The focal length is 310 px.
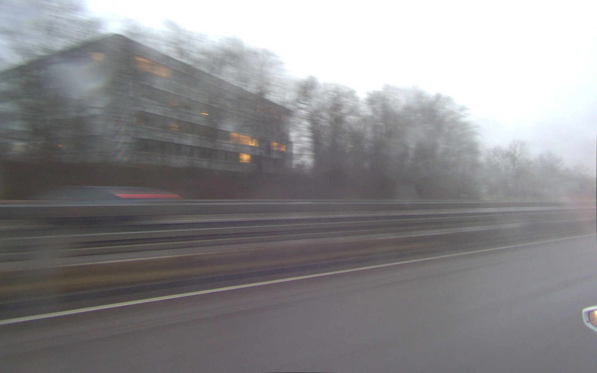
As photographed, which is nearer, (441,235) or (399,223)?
(399,223)

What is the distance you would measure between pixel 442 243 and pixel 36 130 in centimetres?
2787

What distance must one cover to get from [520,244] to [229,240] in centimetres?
822

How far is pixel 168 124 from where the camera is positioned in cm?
2424

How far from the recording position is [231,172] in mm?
28610

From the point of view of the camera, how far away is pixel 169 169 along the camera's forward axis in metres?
24.2

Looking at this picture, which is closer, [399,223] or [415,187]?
[399,223]

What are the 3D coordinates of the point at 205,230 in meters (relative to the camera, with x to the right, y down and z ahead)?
(-1.71, 0.72, 5.48)

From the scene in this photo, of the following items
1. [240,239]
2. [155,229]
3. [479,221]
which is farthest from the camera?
[479,221]

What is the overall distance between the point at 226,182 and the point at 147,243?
22814 mm

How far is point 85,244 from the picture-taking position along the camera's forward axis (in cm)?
461

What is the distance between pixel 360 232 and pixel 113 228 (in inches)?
203

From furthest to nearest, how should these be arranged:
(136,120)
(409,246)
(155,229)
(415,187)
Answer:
1. (415,187)
2. (136,120)
3. (409,246)
4. (155,229)

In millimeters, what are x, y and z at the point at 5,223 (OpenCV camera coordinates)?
(-4303, 490, 4458)

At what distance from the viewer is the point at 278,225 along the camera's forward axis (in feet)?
20.4

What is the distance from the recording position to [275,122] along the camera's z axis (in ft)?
94.4

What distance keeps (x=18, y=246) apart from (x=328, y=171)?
84.9 feet

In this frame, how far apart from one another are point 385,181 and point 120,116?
28335 mm

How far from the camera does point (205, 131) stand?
24.9 m

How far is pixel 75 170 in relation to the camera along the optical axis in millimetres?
22550

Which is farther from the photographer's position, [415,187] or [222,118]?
[415,187]

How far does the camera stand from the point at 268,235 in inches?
241

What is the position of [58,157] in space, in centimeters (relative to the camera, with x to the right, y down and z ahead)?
(-1486, -182, 1874)
